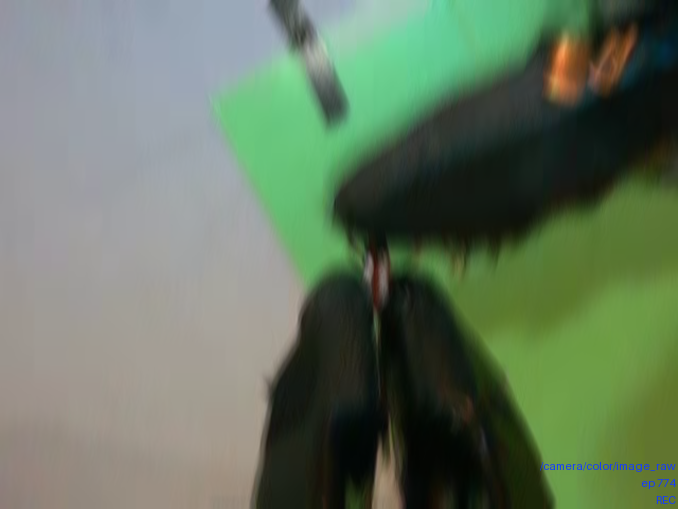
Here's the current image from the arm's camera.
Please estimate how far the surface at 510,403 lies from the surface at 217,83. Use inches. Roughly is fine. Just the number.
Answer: 12
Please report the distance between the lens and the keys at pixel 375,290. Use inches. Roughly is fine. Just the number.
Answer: 3
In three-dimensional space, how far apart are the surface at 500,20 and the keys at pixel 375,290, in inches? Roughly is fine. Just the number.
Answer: 10
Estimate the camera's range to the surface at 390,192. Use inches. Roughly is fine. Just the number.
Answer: 3
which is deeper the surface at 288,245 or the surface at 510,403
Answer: surface at 288,245
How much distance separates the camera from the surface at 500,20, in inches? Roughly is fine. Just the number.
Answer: 11
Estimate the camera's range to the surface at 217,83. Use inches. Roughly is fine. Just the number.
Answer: 12
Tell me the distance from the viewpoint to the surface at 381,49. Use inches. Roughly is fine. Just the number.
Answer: 11
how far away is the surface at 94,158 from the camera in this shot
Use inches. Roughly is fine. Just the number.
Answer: 12
